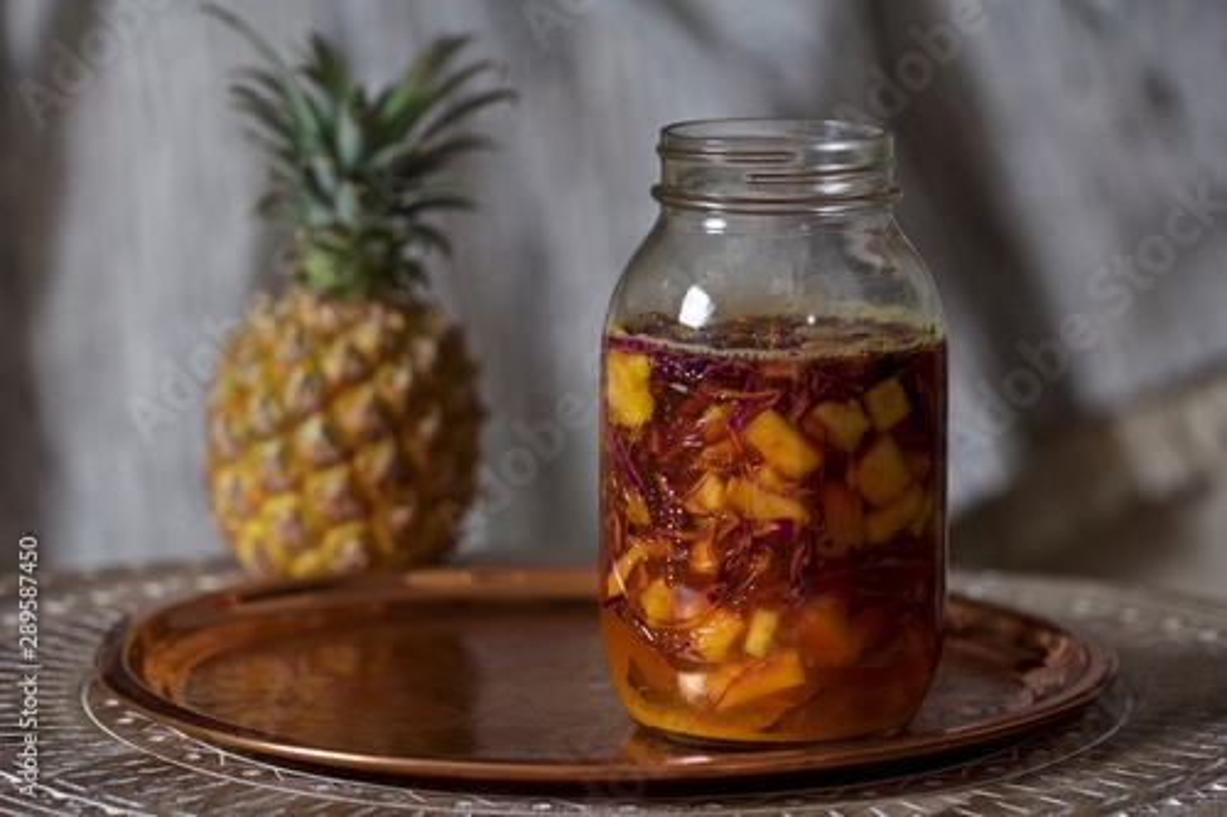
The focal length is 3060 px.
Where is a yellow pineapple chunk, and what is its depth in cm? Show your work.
Pixel: (757, 680)
Edge pixels: (712, 695), (801, 666)
Size in pixels = √((801 - 712)² + (695 - 666)²) = 94 px
Real size ≈ 2.5 cm
Depth = focal length · real size / size in pixels = 3060 · 2.5 / 94 = 81.4 cm
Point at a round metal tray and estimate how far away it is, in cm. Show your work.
Pixel: (526, 678)
Edge pixels: (99, 663), (1100, 693)
Size in pixels = √((1100 - 99)² + (693 - 663)²) = 1001 px
Real size ≈ 30.5 cm
Depth = focal length · real size / size in pixels = 3060 · 30.5 / 1001 = 93.2 cm
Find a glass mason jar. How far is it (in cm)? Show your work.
Pixel: (771, 445)
Edge pixels: (771, 739), (776, 121)
Size in pixels = √((776 - 771)² + (739 - 121)²) = 618 px
Real size ≈ 16.9 cm
Depth = focal length · real size / size in pixels = 3060 · 16.9 / 618 = 83.7 cm
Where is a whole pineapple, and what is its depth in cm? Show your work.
Pixel: (349, 327)
Edge pixels: (330, 567), (344, 62)
Size in pixels = √((344 - 330)² + (567 - 62)²) = 505 px
Real size ≈ 18.3 cm
Depth = focal length · real size / size in pixels = 3060 · 18.3 / 505 = 110.9 cm
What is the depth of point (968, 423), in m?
1.281
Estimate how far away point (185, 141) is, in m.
1.325
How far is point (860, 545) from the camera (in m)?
0.829
